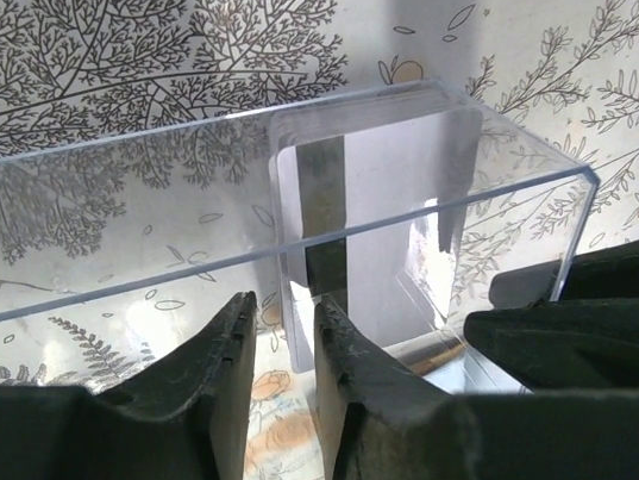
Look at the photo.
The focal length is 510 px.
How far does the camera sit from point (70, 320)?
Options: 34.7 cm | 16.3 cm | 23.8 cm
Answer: 16.3 cm
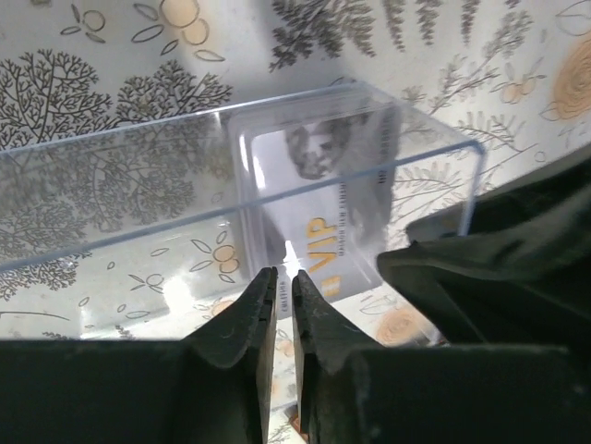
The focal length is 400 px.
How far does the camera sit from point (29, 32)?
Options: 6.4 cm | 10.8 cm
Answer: 10.8 cm
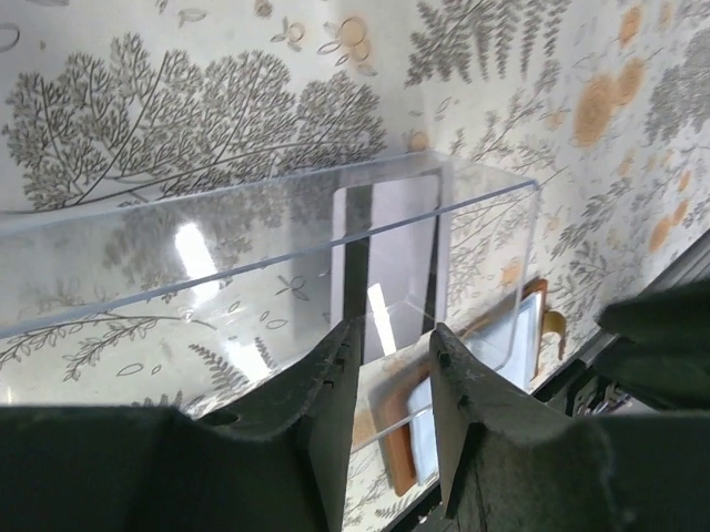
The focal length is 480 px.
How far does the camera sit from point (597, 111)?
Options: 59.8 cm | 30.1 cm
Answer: 30.1 cm
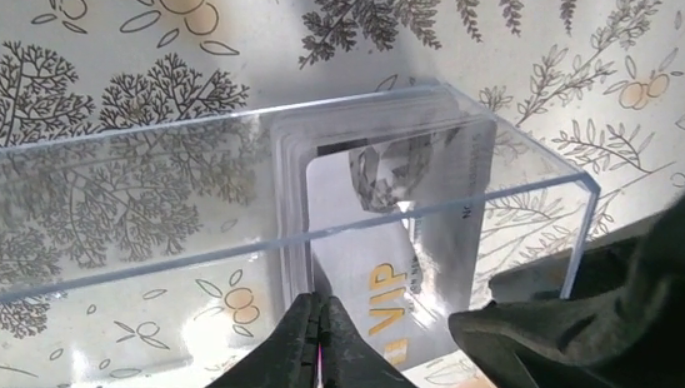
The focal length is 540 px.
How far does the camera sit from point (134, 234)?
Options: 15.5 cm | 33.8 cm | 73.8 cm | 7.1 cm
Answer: 15.5 cm
